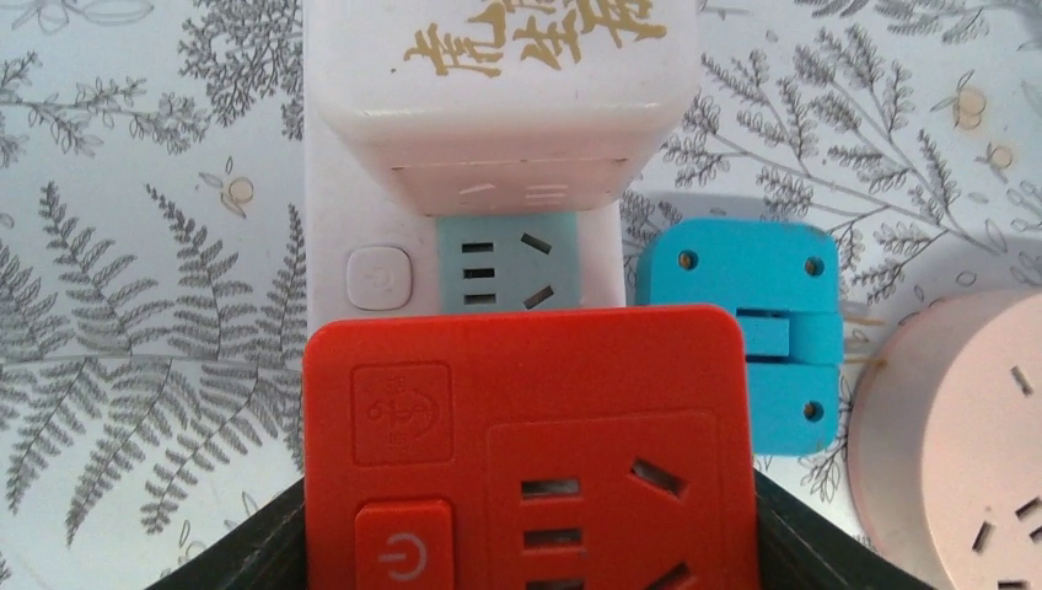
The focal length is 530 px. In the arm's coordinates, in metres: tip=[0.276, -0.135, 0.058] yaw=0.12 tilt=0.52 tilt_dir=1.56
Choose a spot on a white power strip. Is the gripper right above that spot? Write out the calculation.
White power strip: pixel (493, 110)
Spot straight below the gripper: (533, 485)
Offset right in the picture ≈ -0.006 m
Offset up in the picture ≈ 0.057 m
Picture right, in the arm's axes = (cos(yaw), sin(yaw)) = (cos(0.12), sin(0.12)) = (0.993, 0.120)
Picture up, in the arm's axes = (-sin(yaw), cos(yaw)) = (-0.120, 0.993)
Move = offset right × picture right + offset up × picture up = -0.006 × (0.993, 0.120) + 0.057 × (-0.120, 0.993) = (-0.013, 0.056) m
Goal = tip + move = (0.276, -0.135) + (-0.013, 0.056) = (0.263, -0.079) m
Distance to move = √((-0.013)² + 0.056²) = 0.057 m
Lined up (within 0.02 m)? 0.057 ≥ 0.02, so no
